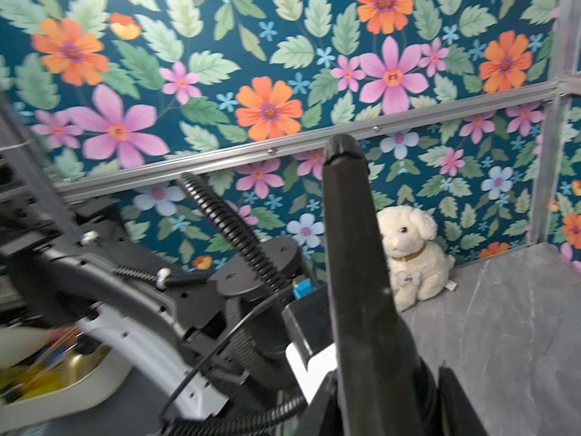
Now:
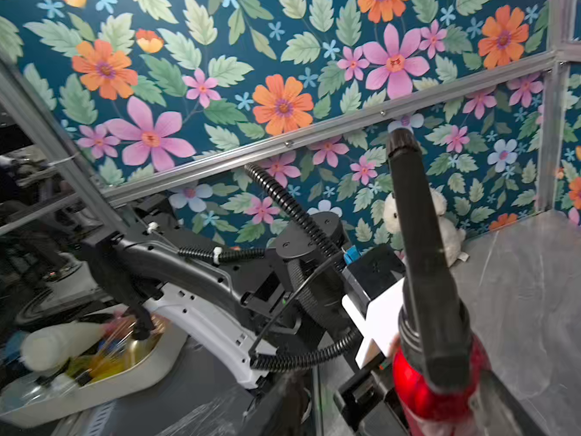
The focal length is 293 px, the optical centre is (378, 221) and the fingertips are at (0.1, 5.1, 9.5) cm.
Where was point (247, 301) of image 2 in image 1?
[191, 338]
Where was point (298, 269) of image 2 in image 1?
[238, 309]
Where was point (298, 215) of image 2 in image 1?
[241, 245]
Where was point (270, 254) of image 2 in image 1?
[210, 287]
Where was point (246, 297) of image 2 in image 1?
[191, 333]
